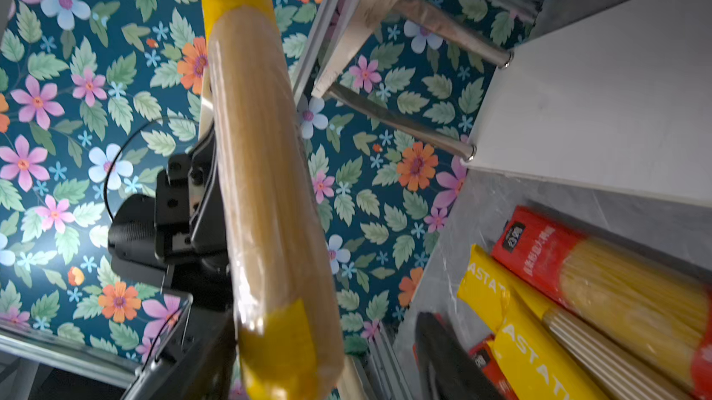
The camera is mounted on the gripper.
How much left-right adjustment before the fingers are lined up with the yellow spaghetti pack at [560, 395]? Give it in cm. Right 22.2 centimetres
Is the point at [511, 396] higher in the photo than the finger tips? No
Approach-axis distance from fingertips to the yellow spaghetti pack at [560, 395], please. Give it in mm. 82 millimetres
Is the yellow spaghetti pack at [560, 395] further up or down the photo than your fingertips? Down
